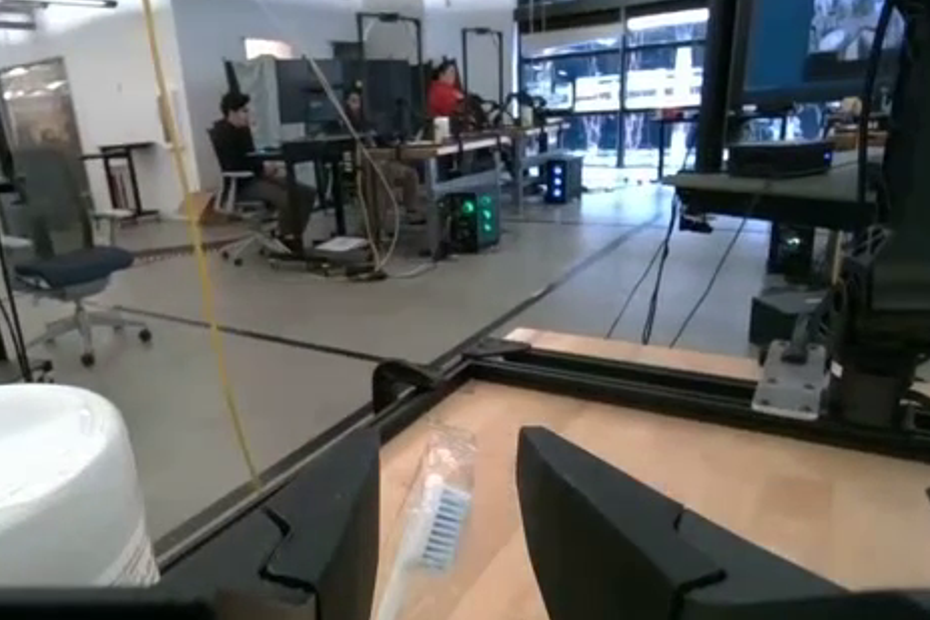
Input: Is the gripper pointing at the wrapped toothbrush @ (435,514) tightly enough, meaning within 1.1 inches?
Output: no
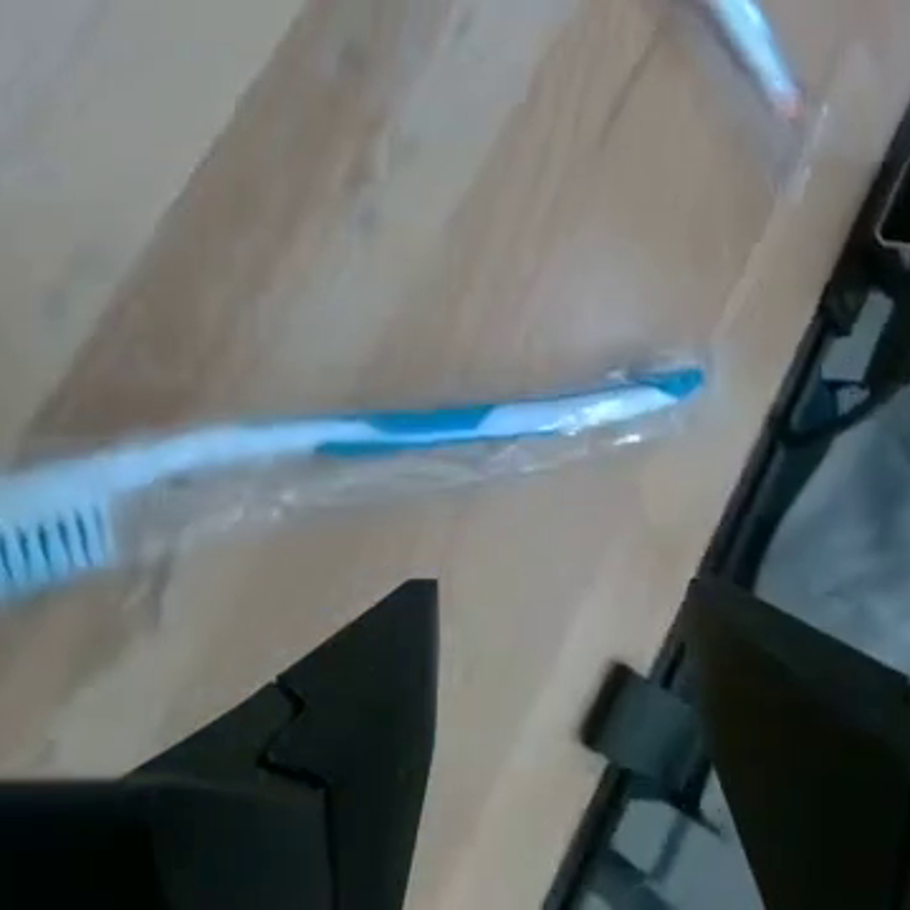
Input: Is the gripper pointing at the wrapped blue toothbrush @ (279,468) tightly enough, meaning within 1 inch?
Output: no
